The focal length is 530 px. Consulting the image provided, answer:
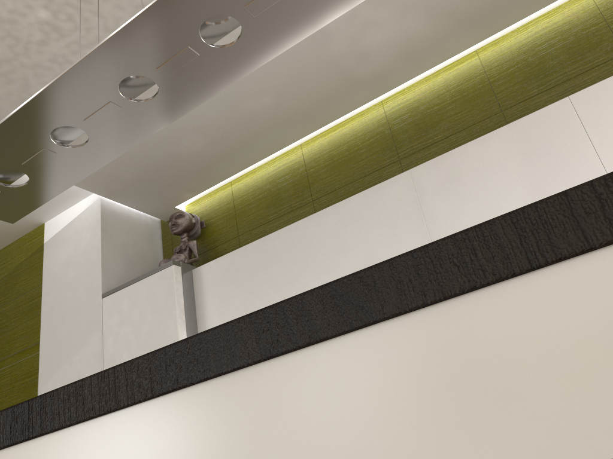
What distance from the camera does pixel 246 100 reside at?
256cm

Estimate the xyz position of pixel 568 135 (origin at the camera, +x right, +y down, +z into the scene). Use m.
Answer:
(0.94, -0.34, 1.91)

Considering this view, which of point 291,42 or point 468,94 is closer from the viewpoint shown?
point 291,42

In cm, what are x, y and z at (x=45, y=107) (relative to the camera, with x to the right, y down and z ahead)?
(-70, -33, 142)

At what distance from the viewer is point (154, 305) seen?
2.63 metres

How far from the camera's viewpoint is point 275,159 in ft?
10.2

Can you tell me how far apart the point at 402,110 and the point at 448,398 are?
2.44 meters

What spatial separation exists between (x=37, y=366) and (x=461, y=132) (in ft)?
8.57

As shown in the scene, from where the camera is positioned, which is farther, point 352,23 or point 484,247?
point 352,23

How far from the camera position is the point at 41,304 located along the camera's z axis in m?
3.15

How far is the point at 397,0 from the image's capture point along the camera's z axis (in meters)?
2.18

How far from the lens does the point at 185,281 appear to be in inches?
105

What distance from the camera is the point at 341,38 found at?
7.59ft

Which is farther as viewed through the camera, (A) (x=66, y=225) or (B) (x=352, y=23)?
(A) (x=66, y=225)

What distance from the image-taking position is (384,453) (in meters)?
0.45

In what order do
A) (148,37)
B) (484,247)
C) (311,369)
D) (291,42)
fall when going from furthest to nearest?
1. (291,42)
2. (148,37)
3. (311,369)
4. (484,247)

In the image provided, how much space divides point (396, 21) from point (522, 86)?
2.15 ft

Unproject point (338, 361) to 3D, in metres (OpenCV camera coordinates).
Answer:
(0.03, 0.12, 0.50)

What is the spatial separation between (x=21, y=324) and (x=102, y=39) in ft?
6.43

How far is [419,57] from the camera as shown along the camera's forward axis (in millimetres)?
2506

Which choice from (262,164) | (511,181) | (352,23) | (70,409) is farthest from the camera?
(262,164)

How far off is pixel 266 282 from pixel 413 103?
3.86 feet

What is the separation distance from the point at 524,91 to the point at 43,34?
2.03m
